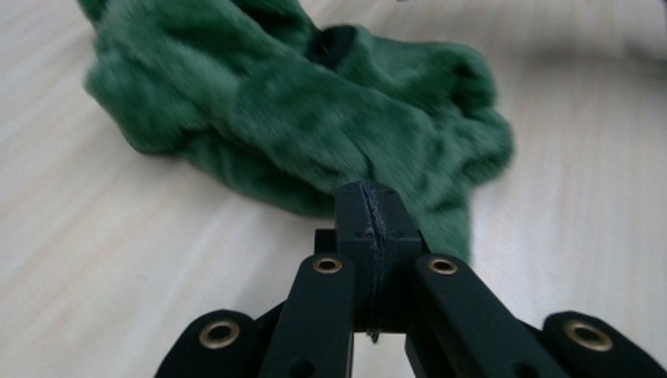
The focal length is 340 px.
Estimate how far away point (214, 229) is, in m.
0.16
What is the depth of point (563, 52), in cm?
25.5
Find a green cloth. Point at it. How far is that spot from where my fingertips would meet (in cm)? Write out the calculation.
Where the fingertips would meet: pixel (362, 211), depth ≈ 11.4 cm
Green cloth: pixel (294, 125), depth ≈ 13.9 cm
Ahead = object depth - fingertip depth = 13.9 - 11.4 = 2.5 cm
Right of the fingertips ≈ -2.5 cm
Down from the fingertips ≈ -3.3 cm
Straight-line distance = √(ahead² + right² + down²) = √(2.5² + (-2.5)² + (-3.3)²) = 4.8 cm
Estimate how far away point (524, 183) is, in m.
0.19
